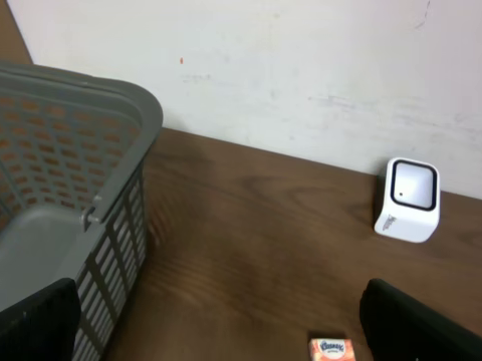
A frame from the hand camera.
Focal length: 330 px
**How far away is the grey basket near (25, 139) from the hand's fingertips?**
About 45.0 cm.

